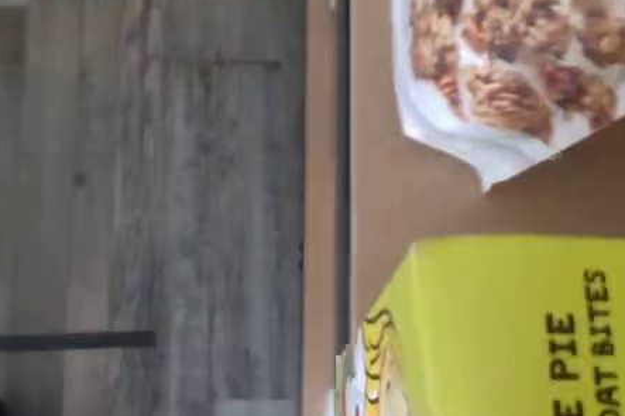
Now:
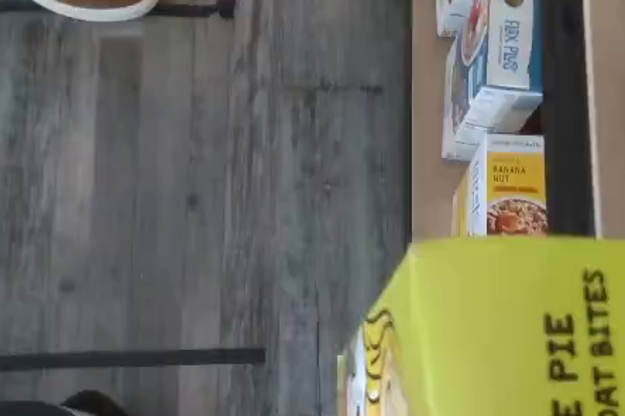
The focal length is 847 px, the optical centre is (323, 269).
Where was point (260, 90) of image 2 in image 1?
[152, 63]
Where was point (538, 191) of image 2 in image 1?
hidden
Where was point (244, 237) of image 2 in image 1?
[135, 217]
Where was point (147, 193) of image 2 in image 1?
[31, 171]
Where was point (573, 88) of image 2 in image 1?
[346, 65]
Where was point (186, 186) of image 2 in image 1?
[74, 164]
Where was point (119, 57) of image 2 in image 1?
[2, 27]
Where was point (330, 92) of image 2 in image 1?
[226, 67]
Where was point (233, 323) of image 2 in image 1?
[122, 306]
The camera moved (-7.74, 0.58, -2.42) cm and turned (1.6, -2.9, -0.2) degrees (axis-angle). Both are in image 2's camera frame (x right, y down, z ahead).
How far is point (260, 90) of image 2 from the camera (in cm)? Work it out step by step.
Same point in image 1: (152, 63)
Lens distortion: small
With the camera's turn undone = (152, 63) rotated by (-1.6, 2.9, 0.2) degrees = (198, 89)
Disparity in x = 198 - 260 = -62 px
Pixels from centre = 198 - 323 = -125 px
Depth = (focal length × move right - pixels from centre × move ahead) / disparity = (847 × (-7.74) - (-125) × (-2.42)) / (-62) = (-6555.78 - 302.5) / (-62) = -6858.28 / (-62) = 110.6 cm
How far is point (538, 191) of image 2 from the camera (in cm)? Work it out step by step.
Same point in image 1: hidden, so can't triangulate
Depth ≈ 79.4 cm
